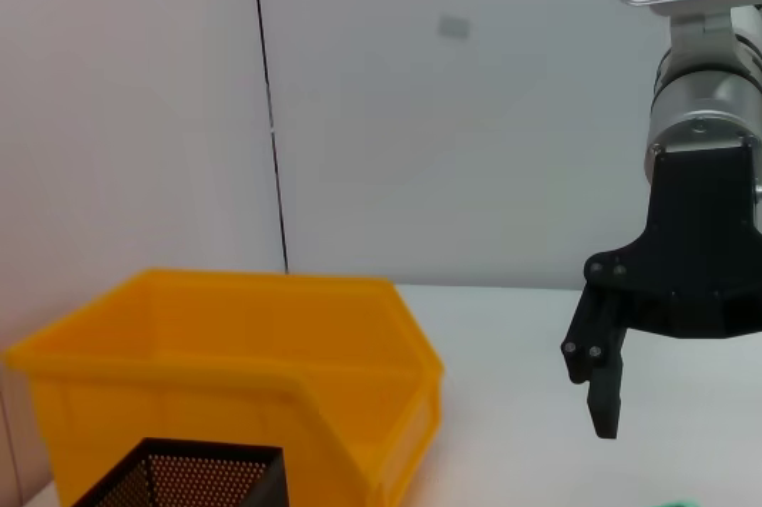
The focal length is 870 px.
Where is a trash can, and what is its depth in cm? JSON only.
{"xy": [215, 379], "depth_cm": 46.0}
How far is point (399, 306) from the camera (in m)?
0.568
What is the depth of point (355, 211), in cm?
91.5
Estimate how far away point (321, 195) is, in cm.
91.8
